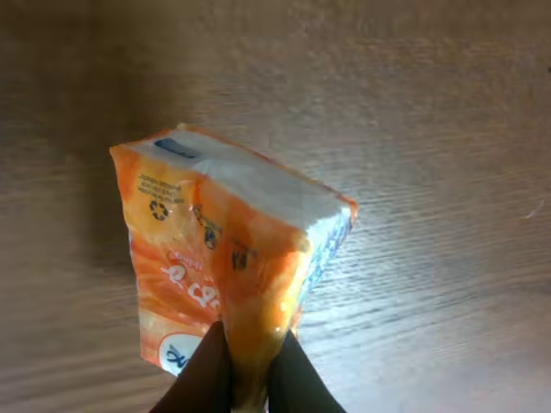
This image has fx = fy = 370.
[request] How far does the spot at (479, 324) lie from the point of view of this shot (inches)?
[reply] Around 8.7 in.
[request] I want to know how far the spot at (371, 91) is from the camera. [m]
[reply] Close to 0.140 m.
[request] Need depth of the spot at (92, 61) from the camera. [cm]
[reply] Looks like 10.4 cm.
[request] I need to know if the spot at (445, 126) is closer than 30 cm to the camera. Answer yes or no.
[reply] yes
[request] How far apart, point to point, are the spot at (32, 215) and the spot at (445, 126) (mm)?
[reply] Roughly 158 mm in a straight line.
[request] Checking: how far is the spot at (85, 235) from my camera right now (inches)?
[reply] Looks like 4.8 in.
